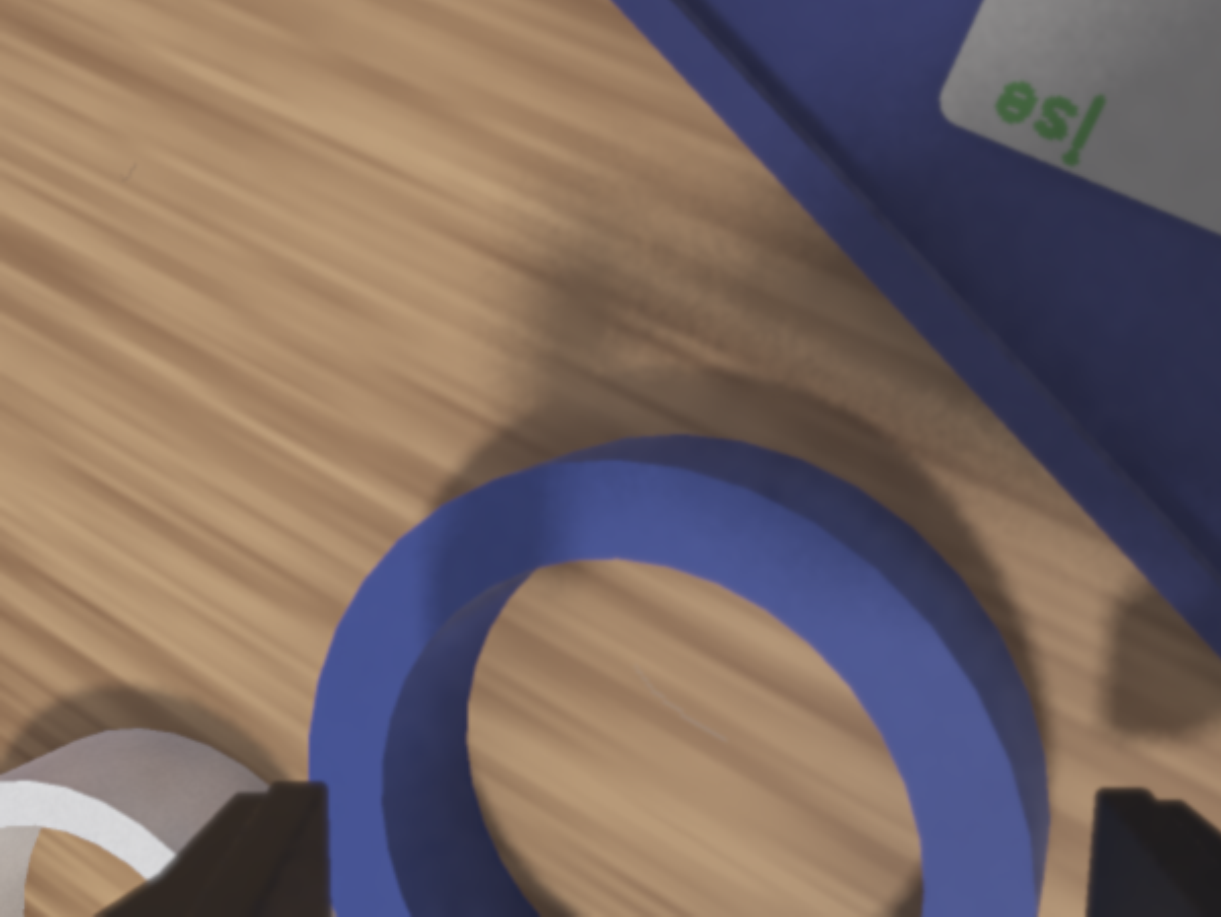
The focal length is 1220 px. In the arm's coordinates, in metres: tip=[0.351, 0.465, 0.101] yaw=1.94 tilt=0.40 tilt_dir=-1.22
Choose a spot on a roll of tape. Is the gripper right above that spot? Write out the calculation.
Roll of tape: at (725, 536)
Where the gripper would land: (820, 706)
Offset right in the picture ≈ -0.008 m
Offset up in the picture ≈ 0.030 m
Picture right, in the arm's axes = (cos(yaw), sin(yaw)) = (cos(1.94), sin(1.94)) = (-0.361, 0.933)
Picture up, in the arm's axes = (-sin(yaw), cos(yaw)) = (-0.933, -0.361)
Move = offset right * picture right + offset up * picture up = -0.008 * (-0.361, 0.933) + 0.030 * (-0.933, -0.361) = (-0.025, -0.018) m
New position = tip + move = (0.351, 0.465) + (-0.025, -0.018) = (0.326, 0.447) m
Length of the move = sqrt((-0.025)^2 + (-0.018)^2) = 0.031 m
Lined up (within 0.02 m)? 0.031 >= 0.02, so no
